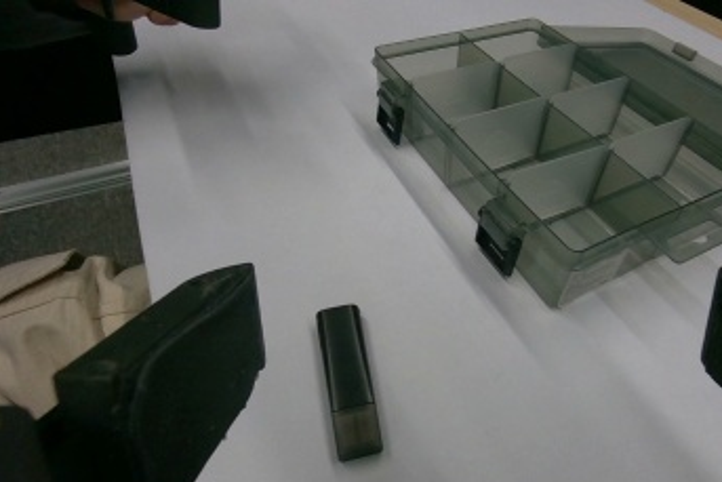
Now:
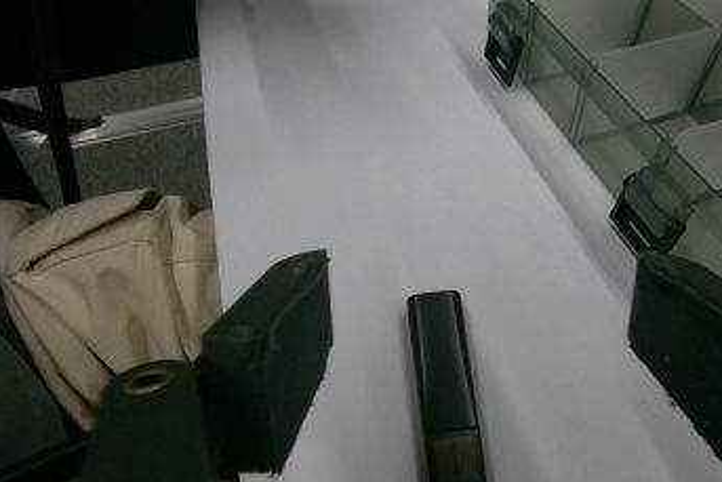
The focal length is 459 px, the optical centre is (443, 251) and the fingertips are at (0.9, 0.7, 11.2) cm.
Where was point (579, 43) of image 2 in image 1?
[446, 110]
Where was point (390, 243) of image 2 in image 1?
[302, 273]
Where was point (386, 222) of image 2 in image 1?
[298, 257]
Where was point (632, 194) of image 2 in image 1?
[485, 222]
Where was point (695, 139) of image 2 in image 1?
[524, 179]
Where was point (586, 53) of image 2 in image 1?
[447, 119]
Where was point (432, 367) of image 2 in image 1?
[337, 362]
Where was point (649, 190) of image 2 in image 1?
[494, 217]
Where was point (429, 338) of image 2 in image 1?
[334, 341]
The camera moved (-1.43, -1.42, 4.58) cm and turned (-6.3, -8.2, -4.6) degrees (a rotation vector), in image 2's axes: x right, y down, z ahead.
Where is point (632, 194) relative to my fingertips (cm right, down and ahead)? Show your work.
In image 1: (485, 222)
Lens distortion: small
Corrected for the turn = (485, 222) rotated by (6.3, 8.2, 4.6) degrees = (558, 176)
Parallax in x = 558 - 632 = -74 px
Pixels from centre = 558 - 443 = 115 px
Depth = (focal length * move right - pixels from centre * move ahead) / parallax = (459 * (-1.43) - 115 * 4.58) / (-74) = (-656.37 - 526.7) / (-74) = -1183.07 / (-74) = 16.0 cm
Right of the camera = (x - centre x) * depth / focal length = (632 - 443) * 16.0 / 459 = 6.6 cm
Down from the camera = (y - centre y) * depth / focal length = (194 - 251) * 16.0 / 459 = -2.0 cm
From the fingertips = (right, down, depth) - fingertips = (6.6, -2.0, 16.0) - (0.9, 0.7, 11.2) = (5.7, -2.7, 4.8) cm
Between the fingers? no
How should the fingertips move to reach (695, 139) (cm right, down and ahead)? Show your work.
In image 1: (524, 179)
Lens distortion: small
Corrected for the turn = (524, 179) rotated by (6.3, 8.2, 4.6) degrees = (605, 132)
Parallax in x = 605 - 695 = -90 px
Pixels from centre = 605 - 443 = 162 px
Depth = (focal length * move right - pixels from centre * move ahead) / parallax = (459 * (-1.43) - 162 * 4.58) / (-90) = (-656.37 - 741.96) / (-90) = -1398.33 / (-90) = 15.5 cm
Right of the camera = (x - centre x) * depth / focal length = (695 - 443) * 15.5 / 459 = 8.5 cm
Down from the camera = (y - centre y) * depth / focal length = (139 - 251) * 15.5 / 459 = -3.8 cm
From the fingertips = (right, down, depth) - fingertips = (8.5, -3.8, 15.5) - (0.9, 0.7, 11.2) = (7.6, -4.5, 4.3) cm
Between the fingers? no
